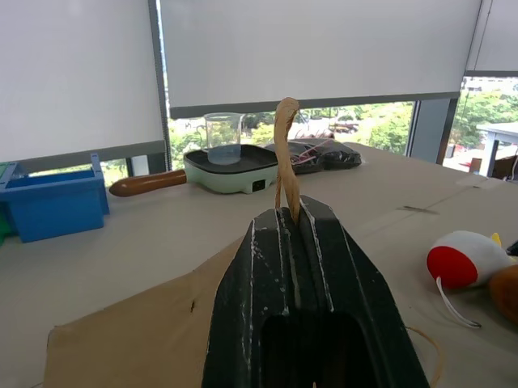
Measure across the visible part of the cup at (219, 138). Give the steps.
Real span ~ 6.4 cm
Edges: (207, 138), (239, 138)
Span in pixels = 239 - 207 = 32 px
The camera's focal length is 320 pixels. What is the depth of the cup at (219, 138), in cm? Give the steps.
Depth = focal length * real span / span in pixels = 320 * 6.4 / 32 = 64.0 cm
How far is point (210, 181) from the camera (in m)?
0.573
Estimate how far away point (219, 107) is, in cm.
81.2
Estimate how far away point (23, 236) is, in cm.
42.9
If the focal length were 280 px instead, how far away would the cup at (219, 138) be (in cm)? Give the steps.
Depth = focal length * real span / span in pixels = 280 * 6.4 / 32 = 56.0 cm
